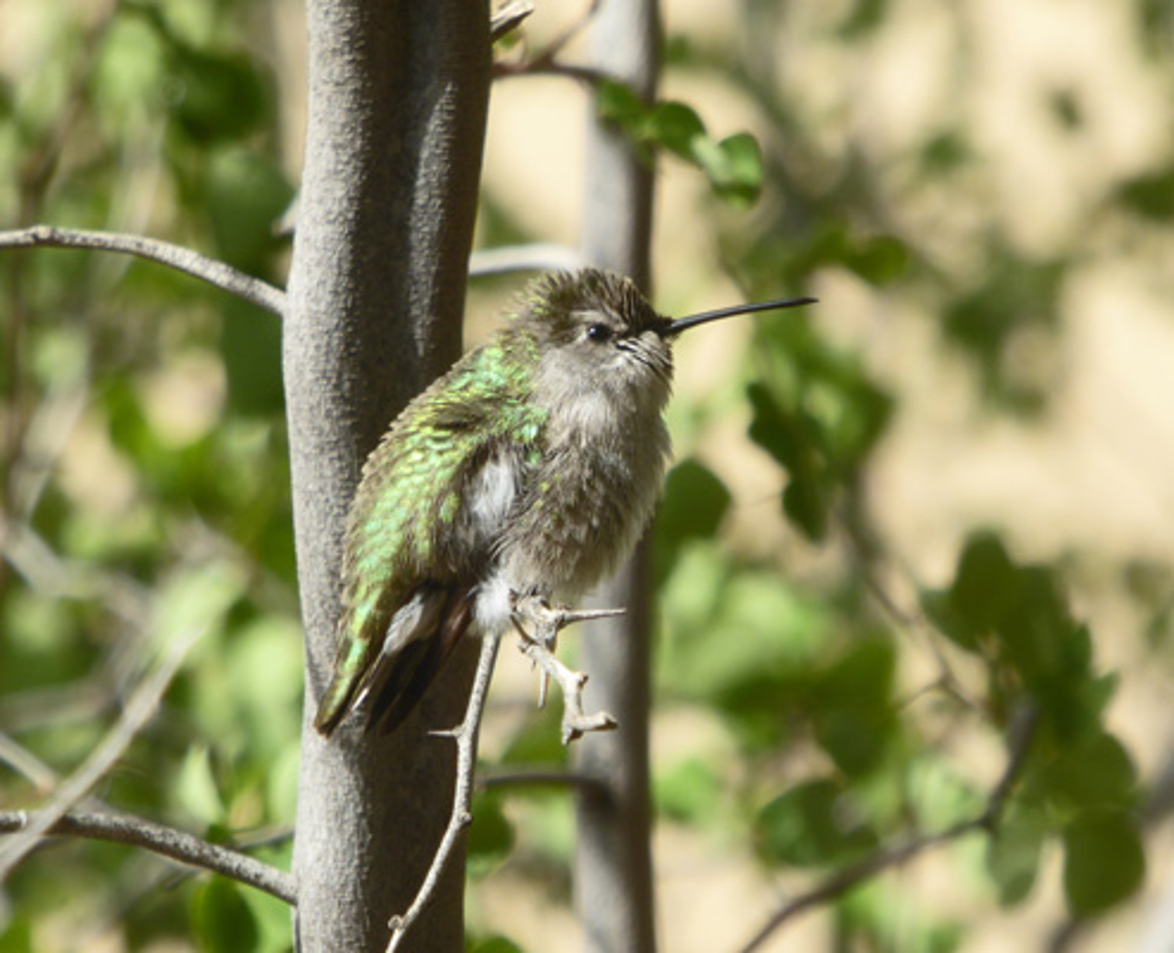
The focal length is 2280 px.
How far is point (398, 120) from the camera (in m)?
0.25
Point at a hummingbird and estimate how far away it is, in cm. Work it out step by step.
Pixel: (506, 484)
Opposite edges: (315, 723), (648, 303)
Span in the image = √((648 − 315)² + (723 − 303)²) = 536 px
True span ≈ 6.3 cm
Depth = focal length × true span ÷ span in the image = 2280 × 6.3 ÷ 536 = 26.8 cm
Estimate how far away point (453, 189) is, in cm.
25.6
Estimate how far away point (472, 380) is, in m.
0.27
